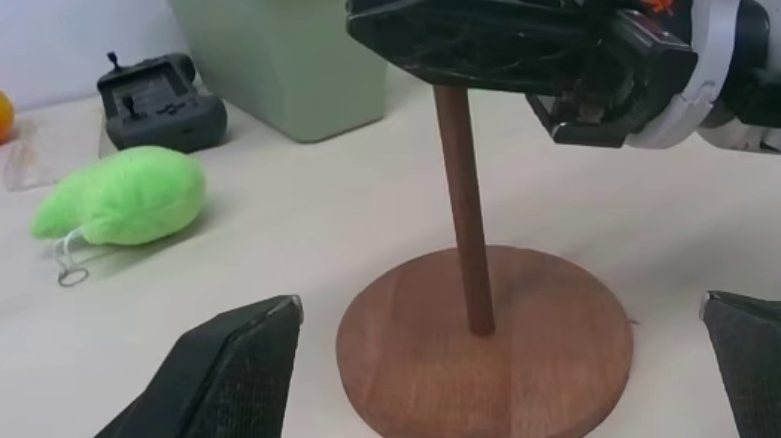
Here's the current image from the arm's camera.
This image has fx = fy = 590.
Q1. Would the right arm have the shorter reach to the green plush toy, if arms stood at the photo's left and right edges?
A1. no

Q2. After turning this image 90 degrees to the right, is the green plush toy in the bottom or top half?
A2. top

